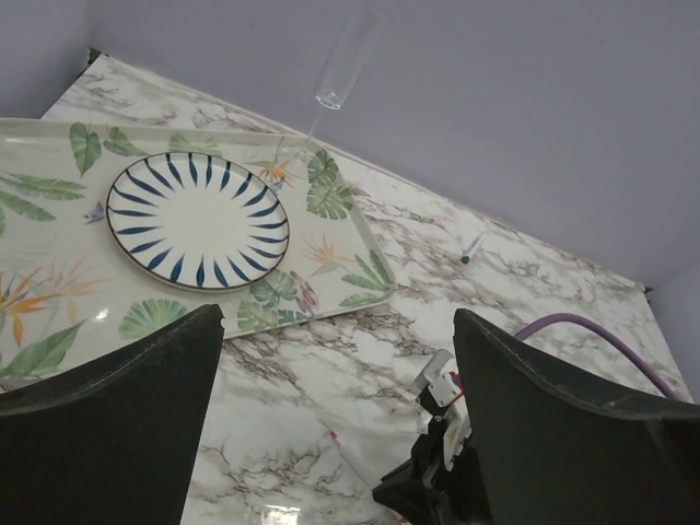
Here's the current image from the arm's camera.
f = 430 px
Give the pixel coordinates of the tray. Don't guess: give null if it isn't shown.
column 329, row 257
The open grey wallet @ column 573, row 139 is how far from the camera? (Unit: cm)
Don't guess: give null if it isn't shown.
null
